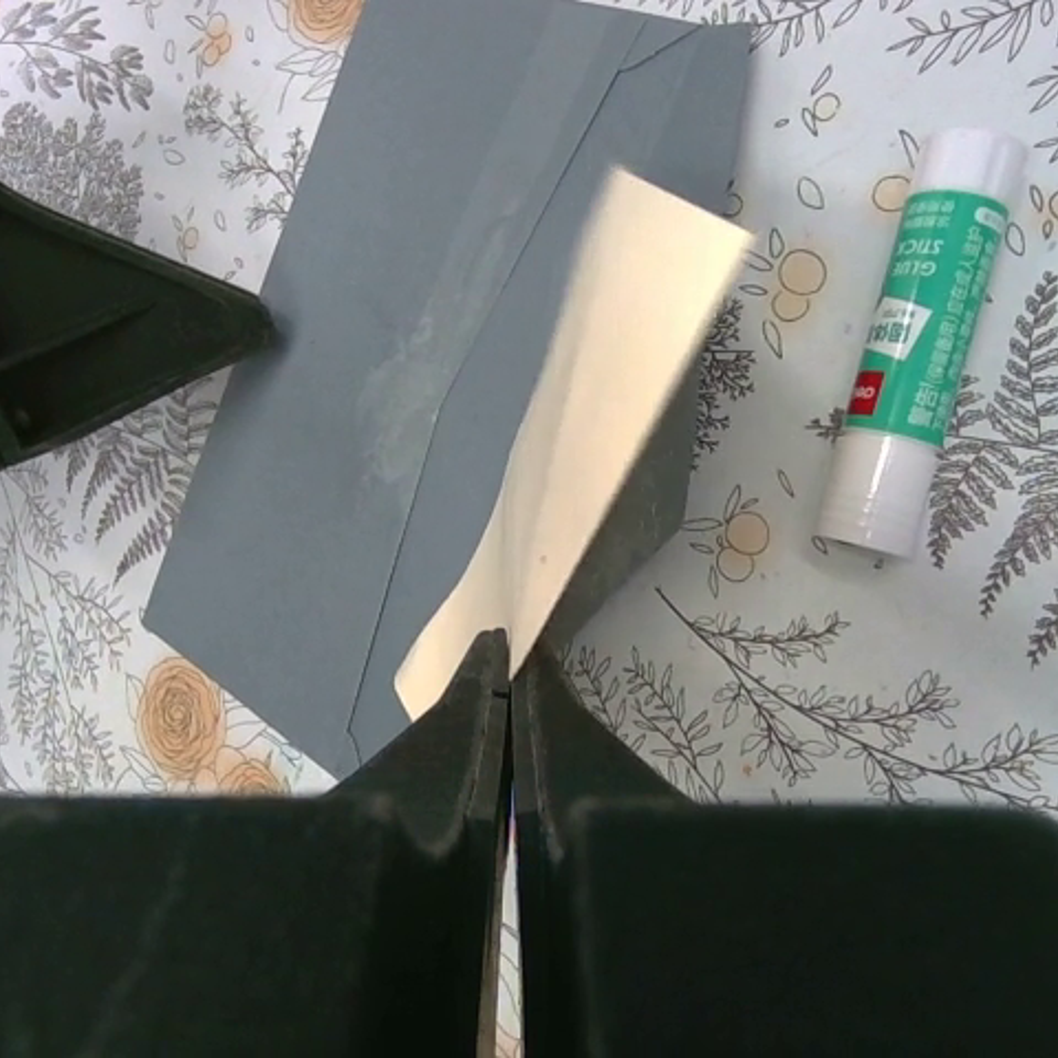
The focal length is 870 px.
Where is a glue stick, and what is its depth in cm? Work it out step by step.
Location: (968, 166)
Endpoints: (861, 546), (979, 130)
Size in pixels = √((979 − 861)² + (546 − 130)²) = 432 px
Physical size ≈ 8.2 cm
Distance = focal length × physical size / size in pixels = 870 × 8.2 / 432 = 16.5 cm
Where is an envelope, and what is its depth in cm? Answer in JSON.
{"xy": [479, 126], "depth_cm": 23.7}
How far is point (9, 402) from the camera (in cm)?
21.6
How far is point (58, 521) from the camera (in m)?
0.316
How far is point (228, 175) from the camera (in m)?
0.283
